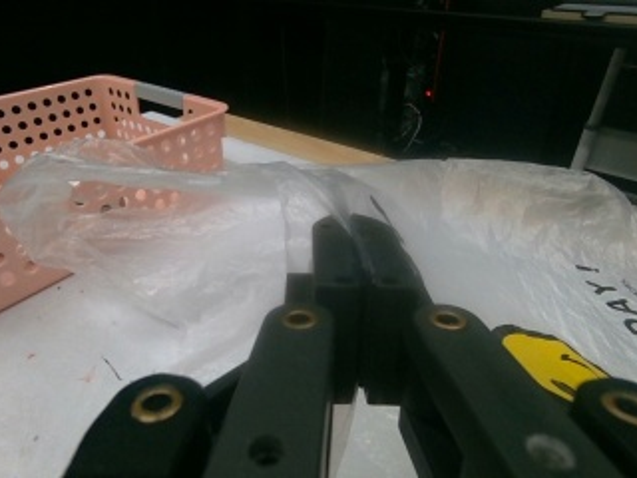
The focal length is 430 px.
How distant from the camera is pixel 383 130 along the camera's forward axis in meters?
1.819

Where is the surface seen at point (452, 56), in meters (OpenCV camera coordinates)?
(0.559, -0.759, 1.800)

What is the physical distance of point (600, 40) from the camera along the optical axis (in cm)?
82.8

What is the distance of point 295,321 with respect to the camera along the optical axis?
0.073 meters

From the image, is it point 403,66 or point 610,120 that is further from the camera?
point 403,66

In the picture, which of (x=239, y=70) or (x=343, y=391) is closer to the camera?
(x=343, y=391)

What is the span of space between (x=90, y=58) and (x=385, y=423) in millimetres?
1144

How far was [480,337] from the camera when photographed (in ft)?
0.218

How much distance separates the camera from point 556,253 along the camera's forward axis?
0.280 metres

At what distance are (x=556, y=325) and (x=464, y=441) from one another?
0.762 ft

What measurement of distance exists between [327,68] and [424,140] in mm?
715

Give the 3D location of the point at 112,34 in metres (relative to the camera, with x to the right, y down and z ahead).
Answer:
(-0.517, -0.513, 1.073)

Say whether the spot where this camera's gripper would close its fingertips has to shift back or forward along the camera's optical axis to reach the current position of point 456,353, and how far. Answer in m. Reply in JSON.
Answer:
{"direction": "back", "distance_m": 0.050}

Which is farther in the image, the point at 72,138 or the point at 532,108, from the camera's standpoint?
the point at 532,108

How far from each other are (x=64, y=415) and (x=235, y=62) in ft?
4.588

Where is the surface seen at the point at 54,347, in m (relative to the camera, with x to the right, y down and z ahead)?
(-0.157, 0.065, 0.255)

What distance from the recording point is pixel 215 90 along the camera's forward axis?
1424 millimetres

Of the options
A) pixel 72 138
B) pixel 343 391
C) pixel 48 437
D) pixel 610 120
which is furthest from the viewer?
pixel 610 120

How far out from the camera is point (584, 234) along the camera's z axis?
0.285 m

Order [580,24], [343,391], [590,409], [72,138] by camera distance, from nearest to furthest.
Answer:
[590,409], [343,391], [72,138], [580,24]

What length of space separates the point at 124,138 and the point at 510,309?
17.10 inches

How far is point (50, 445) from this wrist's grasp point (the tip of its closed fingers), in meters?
0.187

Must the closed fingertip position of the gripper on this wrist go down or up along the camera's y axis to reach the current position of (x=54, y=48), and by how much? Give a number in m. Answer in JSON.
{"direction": "up", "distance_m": 0.433}

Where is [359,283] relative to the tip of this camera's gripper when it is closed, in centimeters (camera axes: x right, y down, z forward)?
(0.0, 0.2, -3.2)

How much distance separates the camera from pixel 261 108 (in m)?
1.515

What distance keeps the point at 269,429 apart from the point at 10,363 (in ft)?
0.866

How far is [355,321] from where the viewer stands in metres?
0.079
